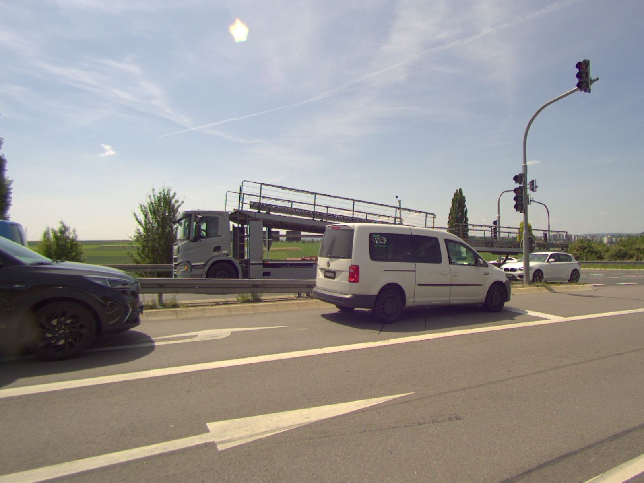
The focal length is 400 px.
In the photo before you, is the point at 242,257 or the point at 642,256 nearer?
the point at 242,257

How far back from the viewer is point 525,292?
1160 cm

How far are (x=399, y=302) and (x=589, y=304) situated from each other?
5627mm

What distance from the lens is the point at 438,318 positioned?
7655mm

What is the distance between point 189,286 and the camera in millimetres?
8575

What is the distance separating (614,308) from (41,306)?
36.3ft

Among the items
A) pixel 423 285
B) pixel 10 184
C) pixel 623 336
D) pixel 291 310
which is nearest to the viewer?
pixel 623 336

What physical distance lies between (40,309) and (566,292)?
1291 centimetres

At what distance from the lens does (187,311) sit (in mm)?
7897

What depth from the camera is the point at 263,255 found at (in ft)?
48.7

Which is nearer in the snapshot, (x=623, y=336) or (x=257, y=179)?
(x=623, y=336)

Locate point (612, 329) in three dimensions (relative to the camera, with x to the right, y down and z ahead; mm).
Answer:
(5203, 1521, 6777)

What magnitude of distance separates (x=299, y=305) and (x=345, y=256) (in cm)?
224

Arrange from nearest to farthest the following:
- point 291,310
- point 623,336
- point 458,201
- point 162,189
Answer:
point 623,336
point 291,310
point 162,189
point 458,201

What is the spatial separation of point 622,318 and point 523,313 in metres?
1.91

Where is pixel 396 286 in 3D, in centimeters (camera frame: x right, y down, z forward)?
(146, 85, 766)

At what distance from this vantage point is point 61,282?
16.5ft

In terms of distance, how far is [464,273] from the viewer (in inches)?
327

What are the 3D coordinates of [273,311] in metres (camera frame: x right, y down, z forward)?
(-1.00, 1.39, 8.29)

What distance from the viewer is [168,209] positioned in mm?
24548

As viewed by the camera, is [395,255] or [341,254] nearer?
[341,254]

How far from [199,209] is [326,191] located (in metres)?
4.92

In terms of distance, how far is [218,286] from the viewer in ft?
29.0
